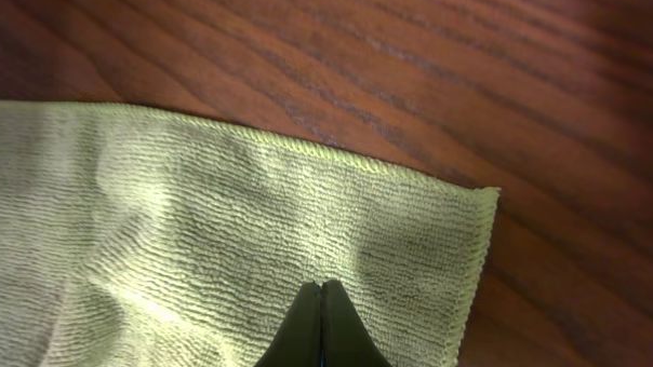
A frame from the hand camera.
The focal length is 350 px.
the spot at (x=91, y=215) depth (from camera): 14.6 cm
the spot at (x=60, y=138) depth estimate: 15.4 cm
d(the spot at (x=60, y=138), the spot at (x=91, y=215)): 4.0 cm
the spot at (x=191, y=357) vs the spot at (x=0, y=246) nearer: the spot at (x=191, y=357)
nearer to lens (the spot at (x=620, y=40) / the spot at (x=151, y=26)): the spot at (x=620, y=40)
depth reading for the spot at (x=199, y=232): 13.0 cm
real distance the spot at (x=151, y=26) to the spot at (x=199, y=232): 9.0 cm
